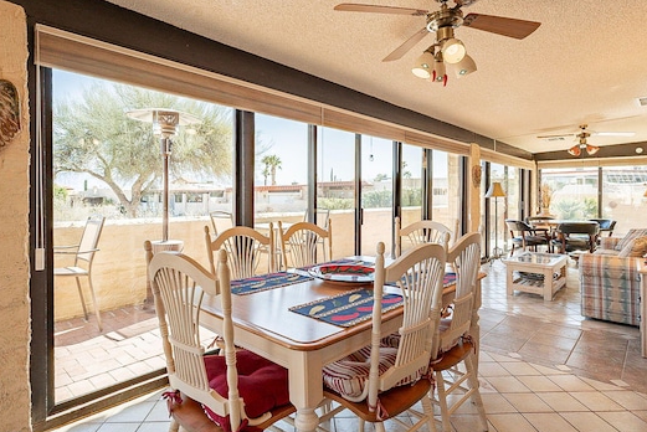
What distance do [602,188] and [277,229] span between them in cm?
899

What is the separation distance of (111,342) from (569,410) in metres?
2.81

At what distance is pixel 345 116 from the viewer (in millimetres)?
3813

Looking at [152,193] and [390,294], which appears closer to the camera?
[390,294]

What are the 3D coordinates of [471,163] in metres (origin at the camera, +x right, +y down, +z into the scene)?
(2.37, -0.86, 6.41)

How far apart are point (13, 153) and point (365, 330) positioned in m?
1.83

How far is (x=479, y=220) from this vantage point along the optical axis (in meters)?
6.89

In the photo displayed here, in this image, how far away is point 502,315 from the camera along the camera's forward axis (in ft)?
13.4

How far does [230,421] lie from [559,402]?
207 centimetres

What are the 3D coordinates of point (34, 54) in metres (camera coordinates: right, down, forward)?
(-1.46, -0.82, 1.91)

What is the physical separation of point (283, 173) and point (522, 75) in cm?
231

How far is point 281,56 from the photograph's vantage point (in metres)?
3.04

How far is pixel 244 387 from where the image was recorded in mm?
1474

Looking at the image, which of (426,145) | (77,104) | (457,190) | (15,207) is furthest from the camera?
(457,190)

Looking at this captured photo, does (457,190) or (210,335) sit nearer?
(210,335)

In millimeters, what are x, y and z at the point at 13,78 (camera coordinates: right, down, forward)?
(-1497, -662, 1829)

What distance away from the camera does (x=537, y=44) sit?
284 centimetres

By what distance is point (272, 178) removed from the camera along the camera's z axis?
134 inches

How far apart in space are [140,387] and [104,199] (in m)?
1.20

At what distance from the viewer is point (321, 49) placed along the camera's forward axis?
2.90 metres

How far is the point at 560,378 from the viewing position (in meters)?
2.76

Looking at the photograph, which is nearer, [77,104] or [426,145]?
[77,104]

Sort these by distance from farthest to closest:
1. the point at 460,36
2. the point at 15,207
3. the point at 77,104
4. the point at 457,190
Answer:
1. the point at 457,190
2. the point at 460,36
3. the point at 77,104
4. the point at 15,207
